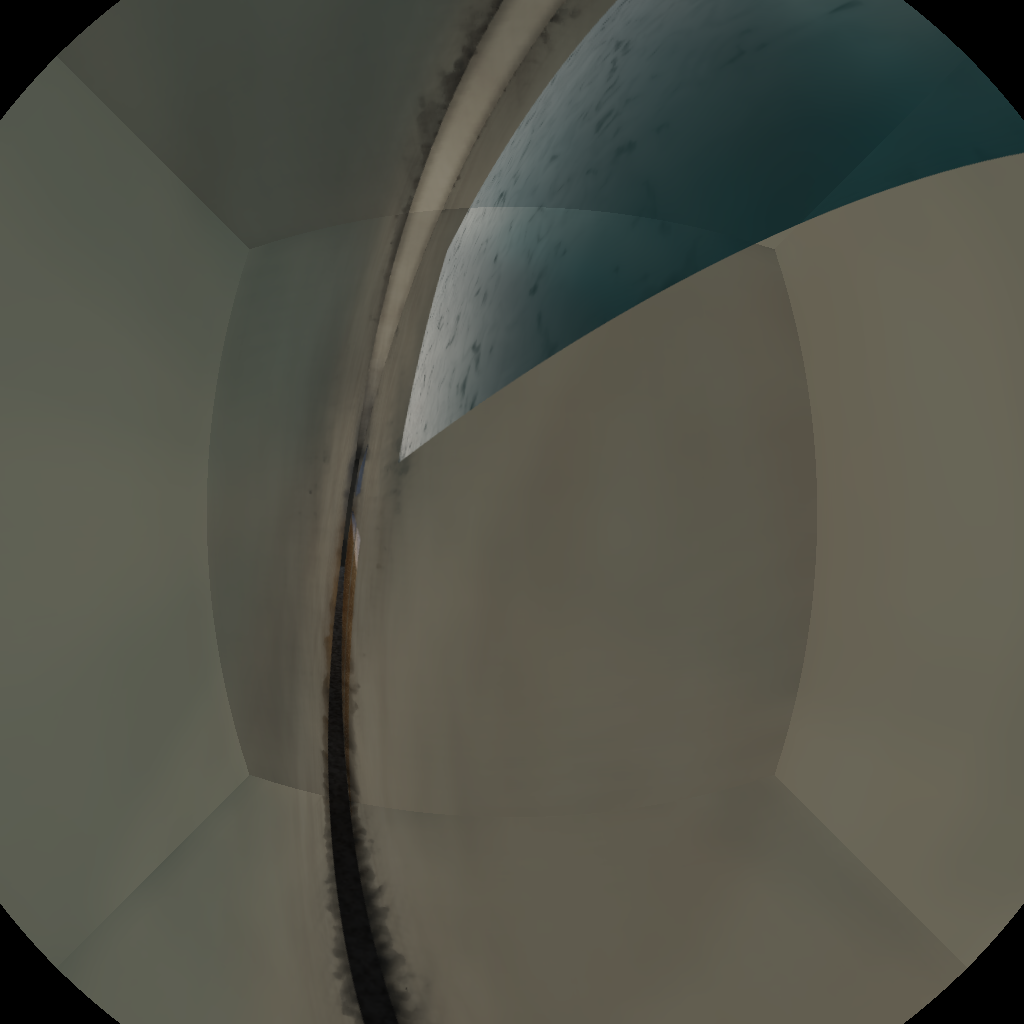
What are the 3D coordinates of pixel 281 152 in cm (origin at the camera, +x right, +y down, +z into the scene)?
(-10.0, -15.6, 9.5)

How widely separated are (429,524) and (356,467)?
12.776 m

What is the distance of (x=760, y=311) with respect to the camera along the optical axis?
0.232 feet

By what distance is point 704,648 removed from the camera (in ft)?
0.254

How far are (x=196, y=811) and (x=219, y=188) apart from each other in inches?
10.07

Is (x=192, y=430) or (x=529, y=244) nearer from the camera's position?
(x=192, y=430)

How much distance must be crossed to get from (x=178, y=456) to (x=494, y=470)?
0.525ft

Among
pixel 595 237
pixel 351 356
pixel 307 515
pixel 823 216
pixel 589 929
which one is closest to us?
pixel 823 216

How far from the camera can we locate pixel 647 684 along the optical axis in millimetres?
91

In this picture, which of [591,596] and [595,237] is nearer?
[591,596]

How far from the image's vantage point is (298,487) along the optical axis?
462mm

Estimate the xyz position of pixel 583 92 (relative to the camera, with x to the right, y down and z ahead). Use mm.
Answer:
(58, -338, 177)

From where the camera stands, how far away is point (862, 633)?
0.148 feet

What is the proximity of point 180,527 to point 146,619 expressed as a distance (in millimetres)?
44

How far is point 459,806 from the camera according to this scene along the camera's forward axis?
196 millimetres

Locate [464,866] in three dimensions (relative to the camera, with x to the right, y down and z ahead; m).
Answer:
(-0.031, 0.228, 0.175)

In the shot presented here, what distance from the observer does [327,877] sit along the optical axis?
0.824m

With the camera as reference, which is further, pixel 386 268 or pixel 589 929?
pixel 386 268

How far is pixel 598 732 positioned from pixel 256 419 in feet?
0.840

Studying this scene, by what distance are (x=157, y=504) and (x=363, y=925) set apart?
2.445m

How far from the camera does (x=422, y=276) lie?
127.2 cm

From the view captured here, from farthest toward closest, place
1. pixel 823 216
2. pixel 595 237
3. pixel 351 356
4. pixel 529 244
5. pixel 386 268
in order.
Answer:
pixel 386 268 > pixel 351 356 > pixel 529 244 > pixel 595 237 > pixel 823 216

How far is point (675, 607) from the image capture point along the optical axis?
3.47 inches
